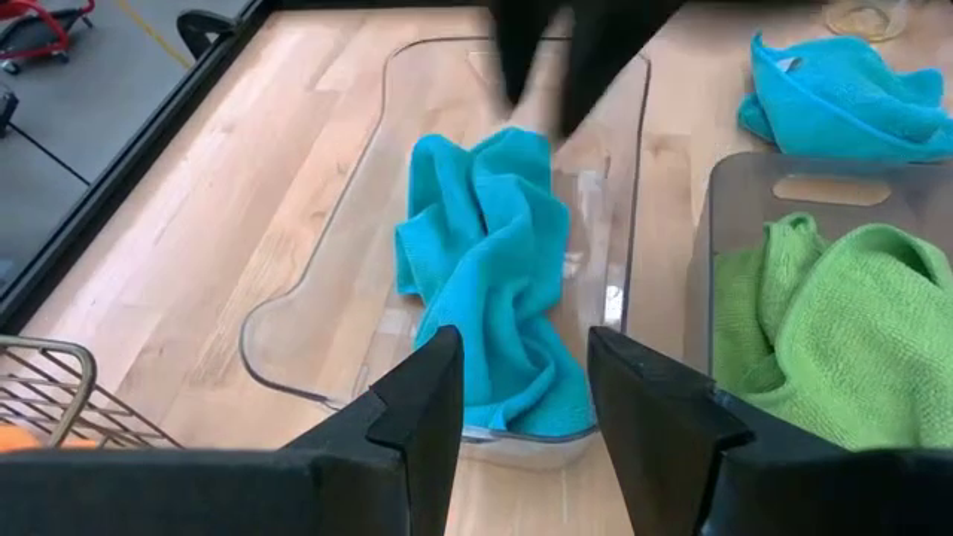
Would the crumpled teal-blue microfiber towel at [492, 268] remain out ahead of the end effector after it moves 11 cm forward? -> yes
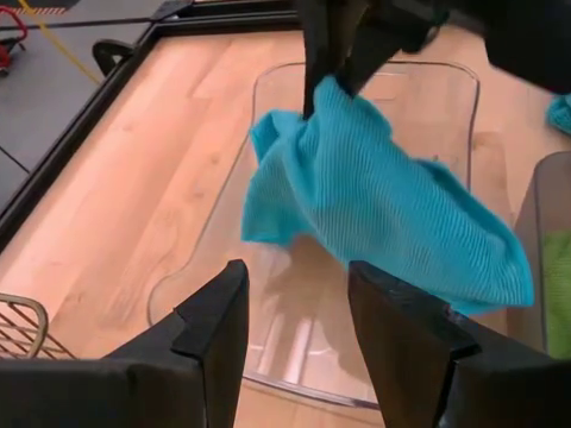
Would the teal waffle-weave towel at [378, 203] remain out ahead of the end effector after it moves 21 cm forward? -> no
